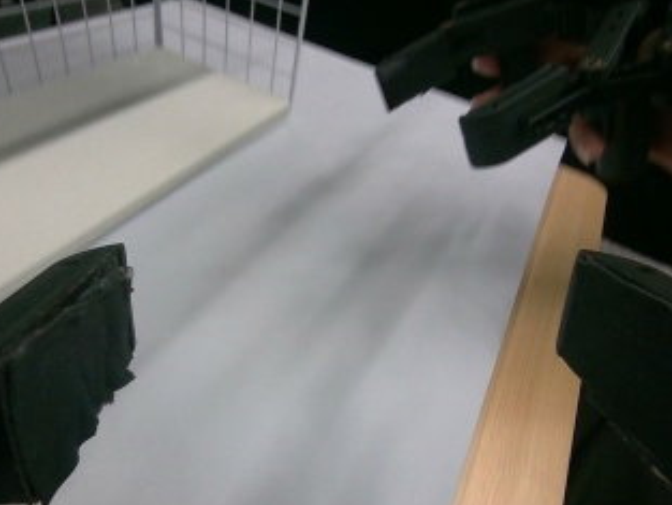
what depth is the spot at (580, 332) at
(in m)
Close to 0.089 metres.
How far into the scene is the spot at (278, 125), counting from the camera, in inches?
It's about 15.8 inches away.
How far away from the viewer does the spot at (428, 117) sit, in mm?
That's 475 millimetres.
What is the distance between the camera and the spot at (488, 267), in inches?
Depth: 12.8 inches.
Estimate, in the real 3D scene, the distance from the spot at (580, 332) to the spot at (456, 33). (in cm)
It comes to 18.7 centimetres.
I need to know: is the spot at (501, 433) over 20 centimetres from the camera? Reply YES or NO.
YES
